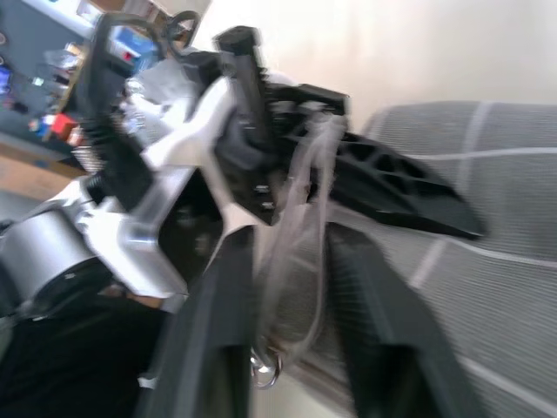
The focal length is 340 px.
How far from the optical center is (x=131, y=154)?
0.118m

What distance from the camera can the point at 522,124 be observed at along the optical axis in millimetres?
136

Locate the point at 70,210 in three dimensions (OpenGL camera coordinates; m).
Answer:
(-0.152, -0.001, -0.257)

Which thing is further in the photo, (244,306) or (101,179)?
(101,179)

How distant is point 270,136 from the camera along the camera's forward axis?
0.134 m

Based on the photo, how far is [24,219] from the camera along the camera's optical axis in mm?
253

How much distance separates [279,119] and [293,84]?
2.6 cm

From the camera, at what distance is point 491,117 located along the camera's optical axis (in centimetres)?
14.7

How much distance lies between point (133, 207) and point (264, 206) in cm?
5.8

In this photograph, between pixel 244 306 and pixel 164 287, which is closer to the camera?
pixel 244 306

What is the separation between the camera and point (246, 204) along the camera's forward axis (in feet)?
0.531

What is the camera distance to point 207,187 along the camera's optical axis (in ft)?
0.448

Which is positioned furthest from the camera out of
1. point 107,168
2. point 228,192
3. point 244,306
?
point 228,192

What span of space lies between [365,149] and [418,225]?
0.037 m

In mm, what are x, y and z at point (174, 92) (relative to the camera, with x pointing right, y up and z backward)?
(-51, 61, -180)

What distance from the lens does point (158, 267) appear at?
12.2 centimetres

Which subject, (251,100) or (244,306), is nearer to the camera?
(244,306)

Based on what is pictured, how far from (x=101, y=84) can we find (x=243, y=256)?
8.1cm

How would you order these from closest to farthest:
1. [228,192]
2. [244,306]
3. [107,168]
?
[244,306] < [107,168] < [228,192]

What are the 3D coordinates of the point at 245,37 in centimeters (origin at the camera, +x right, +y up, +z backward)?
(-0.9, 5.6, -11.1)

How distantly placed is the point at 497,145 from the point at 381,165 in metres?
0.048

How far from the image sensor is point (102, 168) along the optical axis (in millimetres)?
113

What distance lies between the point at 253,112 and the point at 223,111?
28mm
